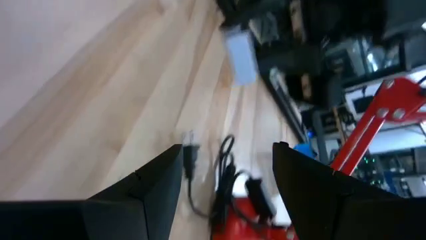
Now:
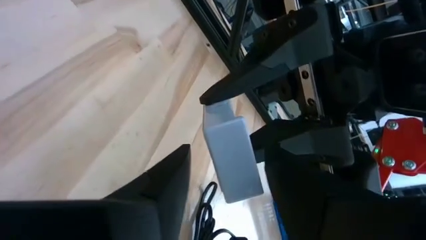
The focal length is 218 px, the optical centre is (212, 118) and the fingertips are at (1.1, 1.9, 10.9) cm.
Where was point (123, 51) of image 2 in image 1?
[149, 14]
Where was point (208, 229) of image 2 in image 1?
[231, 172]
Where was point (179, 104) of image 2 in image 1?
[198, 64]
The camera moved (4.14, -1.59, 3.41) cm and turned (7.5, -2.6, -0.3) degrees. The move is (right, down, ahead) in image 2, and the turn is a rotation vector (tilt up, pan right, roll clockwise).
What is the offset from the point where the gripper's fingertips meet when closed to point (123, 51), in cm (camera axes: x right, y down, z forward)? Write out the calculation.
Match in image 1: (149, 14)
Lens distortion: small
With the camera's turn undone = (149, 14) rotated by (-7.5, 2.6, 0.3) degrees = (163, 48)
Parallax in x = 163 − 123 = 40 px
Pixels from centre = 163 − 212 = -49 px
Depth = (focal length × move right − pixels from centre × move ahead) / parallax = (218 × 4.14 − (-49) × 3.41) / 40 = (902.52 − (-167.09)) / 40 = 1069.61 / 40 = 26.7 cm
Right of the camera = (x − centre x) × depth / focal length = (123 − 212) × 26.7 / 218 = -10.9 cm
Down from the camera = (y − centre y) × depth / focal length = (51 − 118) × 26.7 / 218 = -8.2 cm
Offset = (right, down, depth) − fingertips = (-10.9, -8.2, 26.7) − (1.1, 1.9, 10.9) = (-12.0, -10.1, 15.8) cm
Between the fingers? no
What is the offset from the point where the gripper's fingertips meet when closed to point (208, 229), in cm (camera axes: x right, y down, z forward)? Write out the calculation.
Match in image 1: (231, 172)
Lens distortion: small
With the camera's turn undone = (231, 172) rotated by (-7.5, 2.6, 0.3) degrees = (242, 204)
Parallax in x = 242 − 208 = 34 px
Pixels from centre = 242 − 212 = 30 px
Depth = (focal length × move right − pixels from centre × move ahead) / parallax = (218 × 4.14 − 30 × 3.41) / 34 = (902.52 − 102.3) / 34 = 800.22 / 34 = 23.5 cm
Right of the camera = (x − centre x) × depth / focal length = (208 − 212) × 23.5 / 218 = -0.4 cm
Down from the camera = (y − centre y) × depth / focal length = (229 − 118) × 23.5 / 218 = 12.0 cm
Offset = (right, down, depth) − fingertips = (-0.4, 12.0, 23.5) − (1.1, 1.9, 10.9) = (-1.5, 10.1, 12.6) cm
Between the fingers? no
